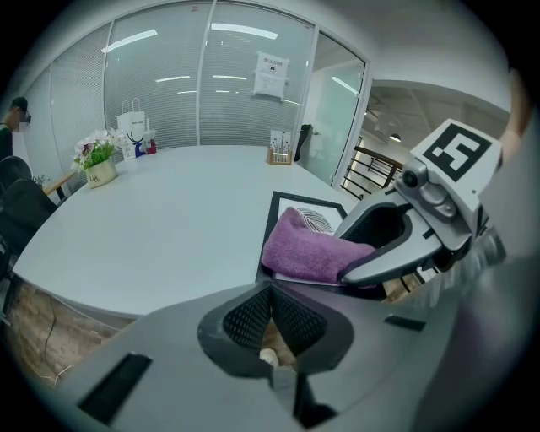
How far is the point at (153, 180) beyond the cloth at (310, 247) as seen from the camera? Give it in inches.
About 6.7 in.

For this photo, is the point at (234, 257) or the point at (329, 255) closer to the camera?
The point at (329, 255), by the look of it.

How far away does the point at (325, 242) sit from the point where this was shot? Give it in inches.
The camera is 4.5 in from the point at (325, 242).

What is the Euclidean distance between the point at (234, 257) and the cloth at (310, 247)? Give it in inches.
Close to 3.4 in.

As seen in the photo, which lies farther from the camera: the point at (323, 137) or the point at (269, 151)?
The point at (323, 137) sits farther back.

